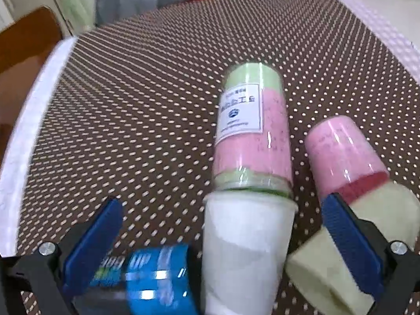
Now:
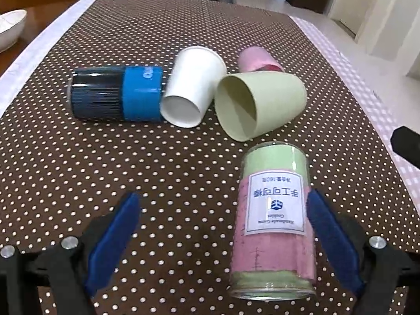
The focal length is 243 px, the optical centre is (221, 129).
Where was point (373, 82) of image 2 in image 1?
[412, 30]
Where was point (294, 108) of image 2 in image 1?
hidden
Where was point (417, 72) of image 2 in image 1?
out of view
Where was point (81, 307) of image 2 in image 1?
on the gripper
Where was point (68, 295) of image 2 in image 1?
on the gripper
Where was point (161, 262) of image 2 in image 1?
out of view
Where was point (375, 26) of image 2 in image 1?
out of view
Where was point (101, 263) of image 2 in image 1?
on the gripper
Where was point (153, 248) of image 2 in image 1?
out of view
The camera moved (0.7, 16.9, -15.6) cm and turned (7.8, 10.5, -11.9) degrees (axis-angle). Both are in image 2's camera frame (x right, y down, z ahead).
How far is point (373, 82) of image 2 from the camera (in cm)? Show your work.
Match in image 1: (412, 30)
Lens distortion: too large to triangulate
Estimated depth: about 218.5 cm
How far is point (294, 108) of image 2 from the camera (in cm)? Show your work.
Match in image 1: hidden, so can't triangulate
Estimated depth: about 29.0 cm
